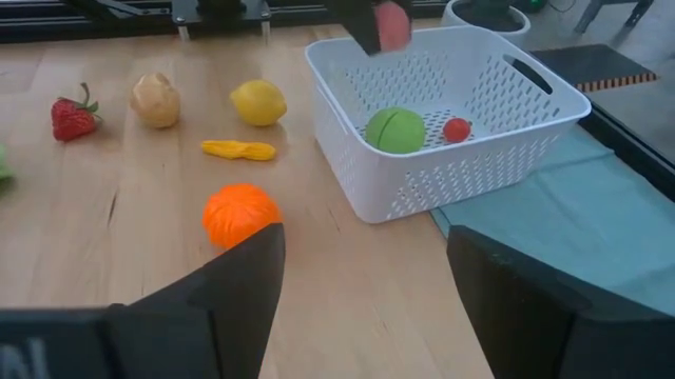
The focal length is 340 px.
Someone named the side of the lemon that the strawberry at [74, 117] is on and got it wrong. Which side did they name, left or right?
right

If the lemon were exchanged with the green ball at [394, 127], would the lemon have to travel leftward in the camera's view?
no

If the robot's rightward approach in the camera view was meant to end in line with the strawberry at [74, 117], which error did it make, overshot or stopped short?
overshot

